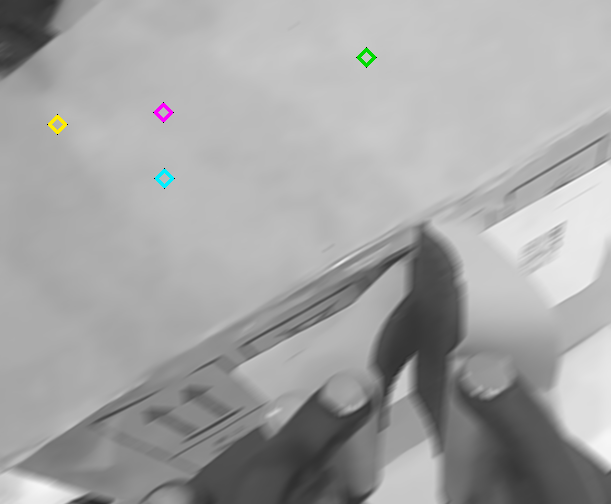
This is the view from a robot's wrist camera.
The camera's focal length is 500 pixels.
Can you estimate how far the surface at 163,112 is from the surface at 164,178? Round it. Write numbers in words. Two centimetres
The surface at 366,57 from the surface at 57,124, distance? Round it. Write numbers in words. Eight centimetres
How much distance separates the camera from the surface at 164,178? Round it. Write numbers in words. Thirteen centimetres
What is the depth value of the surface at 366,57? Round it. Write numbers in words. Thirteen centimetres
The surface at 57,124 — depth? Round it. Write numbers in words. Fourteen centimetres
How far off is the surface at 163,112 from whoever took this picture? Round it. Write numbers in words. Fourteen centimetres
